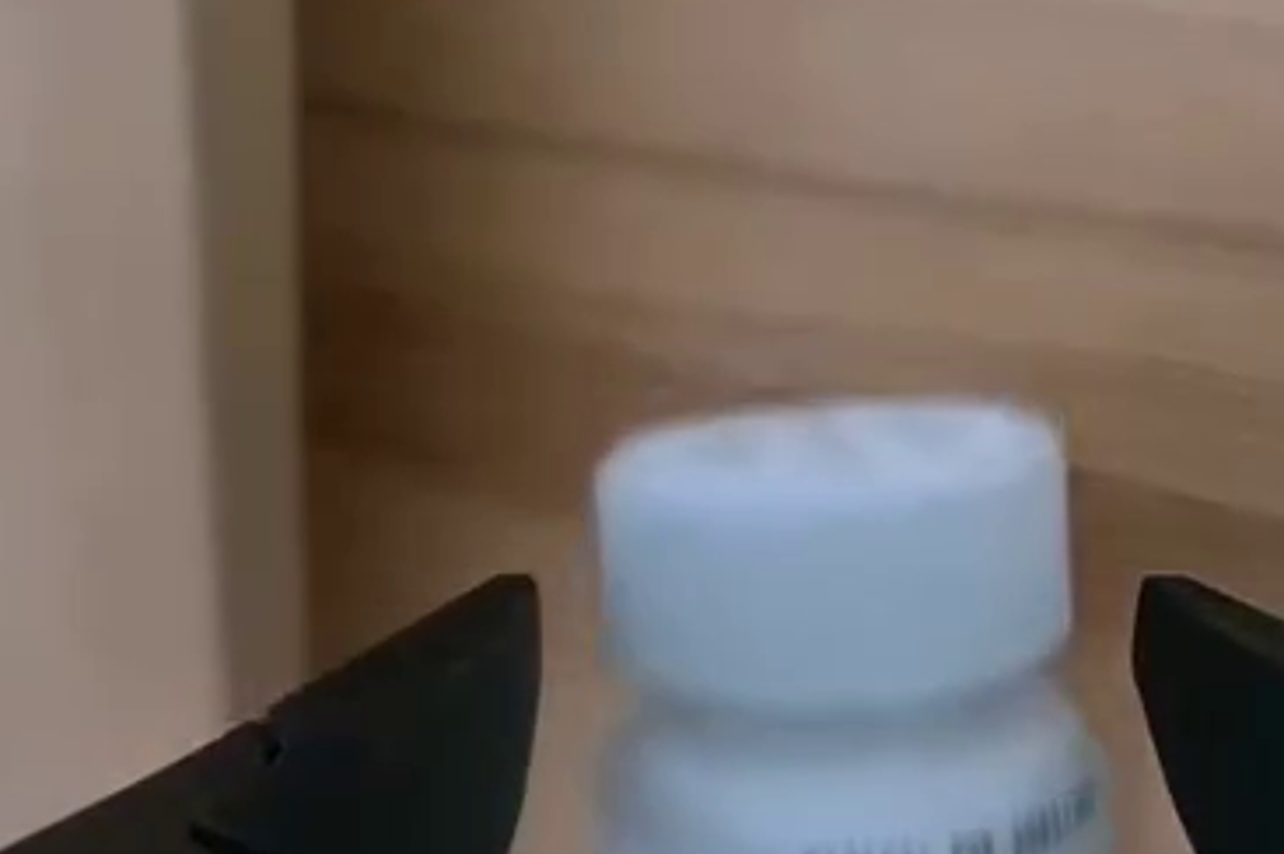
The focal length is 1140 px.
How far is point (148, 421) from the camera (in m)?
0.111
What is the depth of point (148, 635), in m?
0.120
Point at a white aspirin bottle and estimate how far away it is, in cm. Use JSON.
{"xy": [858, 813], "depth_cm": 9.5}
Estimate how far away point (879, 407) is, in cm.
12.1
